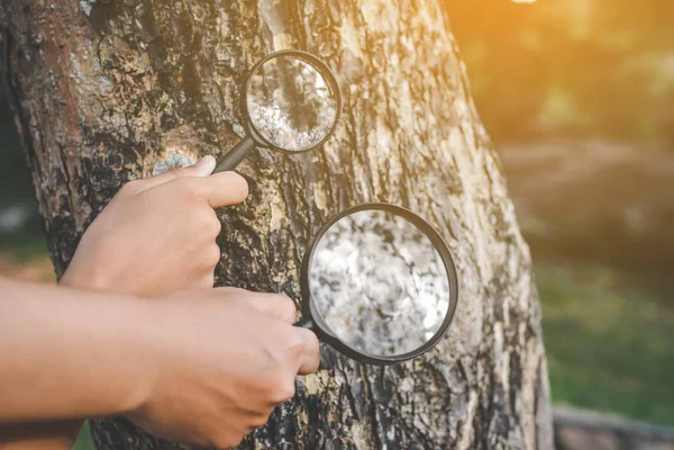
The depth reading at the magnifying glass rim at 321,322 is 0.55m.
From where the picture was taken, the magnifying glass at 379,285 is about 0.58m away.
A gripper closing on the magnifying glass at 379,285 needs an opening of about 0.10m.
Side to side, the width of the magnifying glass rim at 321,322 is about 0.09m.
